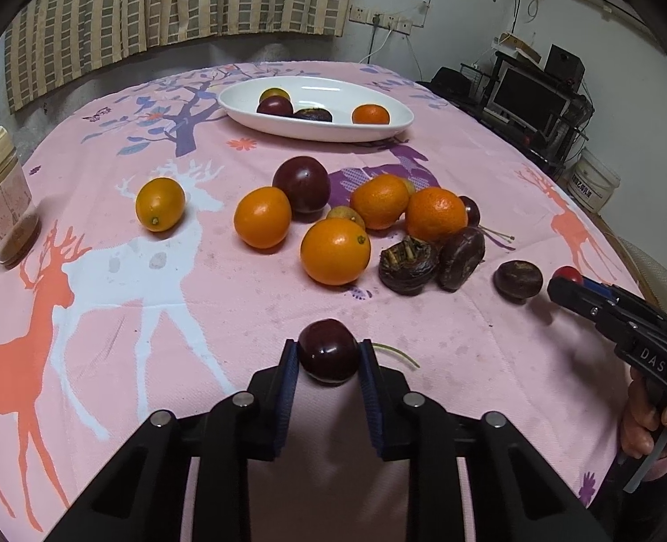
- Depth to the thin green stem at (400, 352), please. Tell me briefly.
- Depth: 5.3 inches.
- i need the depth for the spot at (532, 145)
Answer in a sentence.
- It's about 31.5 inches away.
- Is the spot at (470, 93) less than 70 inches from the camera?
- Yes
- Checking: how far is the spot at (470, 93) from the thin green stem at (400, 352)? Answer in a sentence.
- They're about 63.5 inches apart.
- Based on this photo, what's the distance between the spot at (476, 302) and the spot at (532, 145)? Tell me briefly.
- Roughly 42.9 inches in a straight line.
